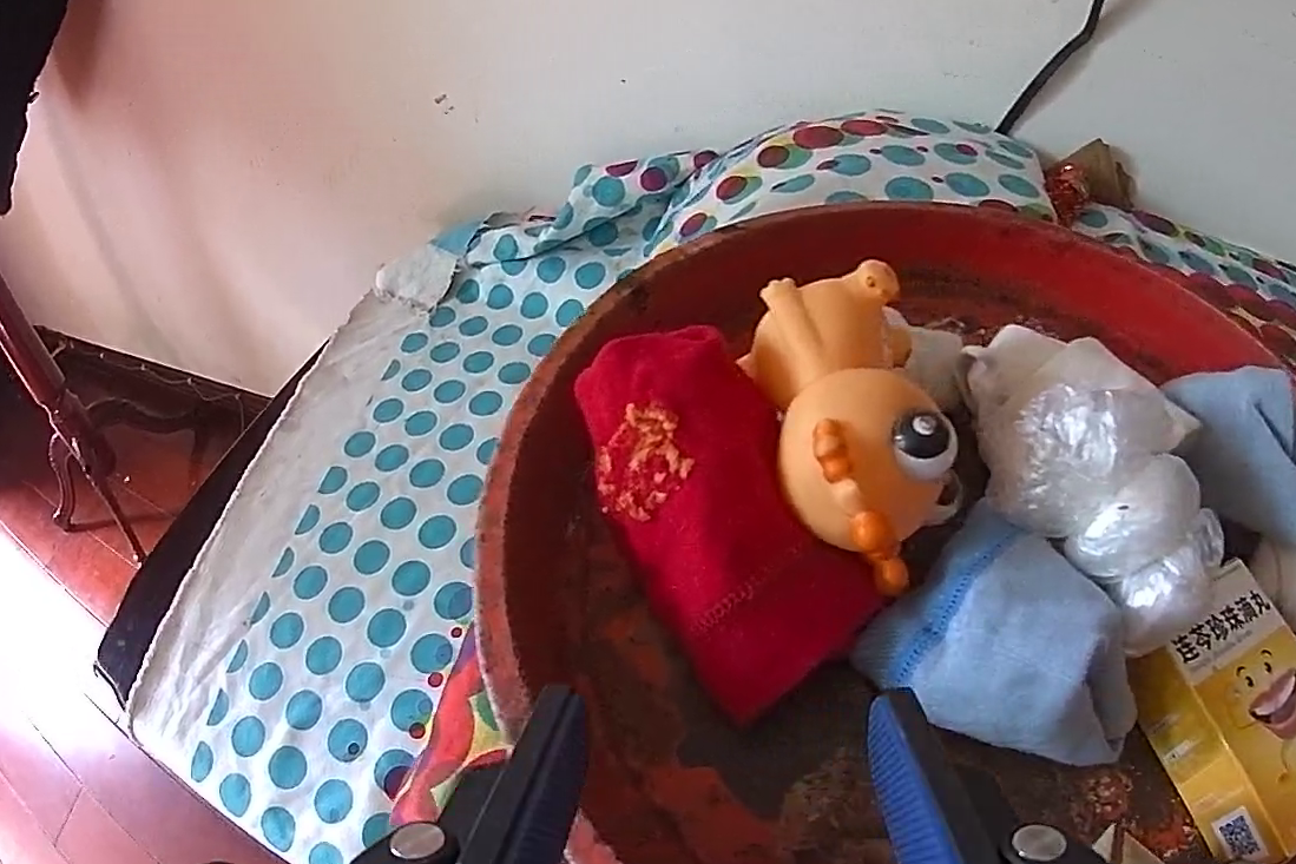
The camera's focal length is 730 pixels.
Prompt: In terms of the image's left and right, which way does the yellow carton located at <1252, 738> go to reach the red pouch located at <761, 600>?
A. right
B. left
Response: B

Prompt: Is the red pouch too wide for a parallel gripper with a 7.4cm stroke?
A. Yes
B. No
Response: B

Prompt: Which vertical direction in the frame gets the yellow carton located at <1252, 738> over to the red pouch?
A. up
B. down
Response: A

